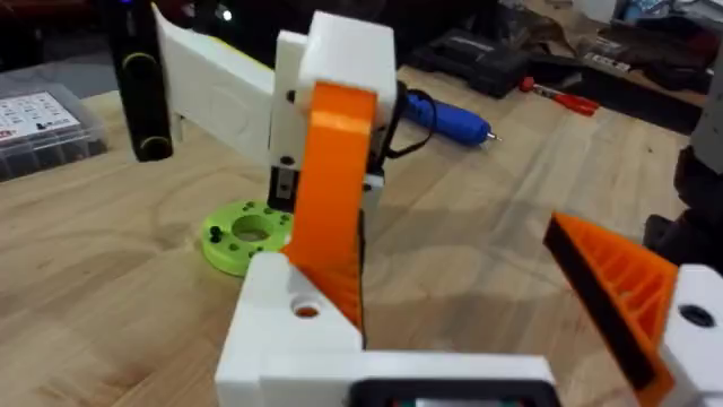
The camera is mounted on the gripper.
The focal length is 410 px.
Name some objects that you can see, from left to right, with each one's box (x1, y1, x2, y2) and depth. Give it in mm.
- clear plastic organizer box: [0, 84, 106, 182], 431 mm
- green round plastic disc: [201, 201, 293, 277], 394 mm
- blue electric screwdriver: [403, 94, 500, 146], 607 mm

